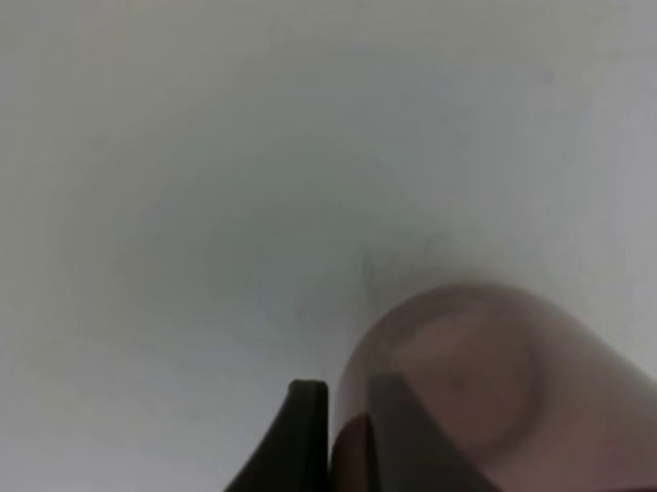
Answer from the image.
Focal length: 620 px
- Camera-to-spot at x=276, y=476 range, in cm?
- About 8.5 centimetres
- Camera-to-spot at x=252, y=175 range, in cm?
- About 13.9 centimetres
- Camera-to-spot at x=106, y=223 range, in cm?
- About 14.2 centimetres
